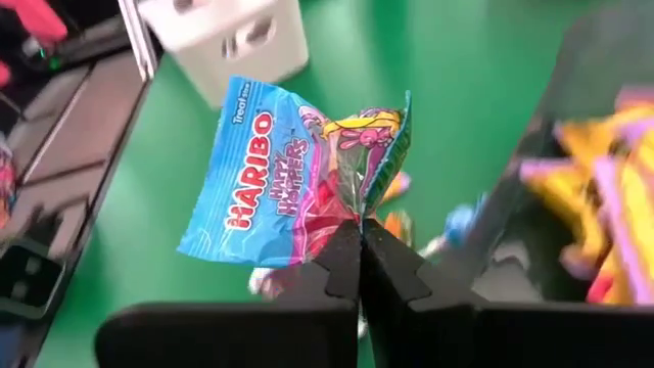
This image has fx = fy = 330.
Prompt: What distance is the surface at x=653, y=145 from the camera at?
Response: 14.6 centimetres.

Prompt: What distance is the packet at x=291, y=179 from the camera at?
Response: 12.2 centimetres.

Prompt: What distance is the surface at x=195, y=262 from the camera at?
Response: 24.1 centimetres.

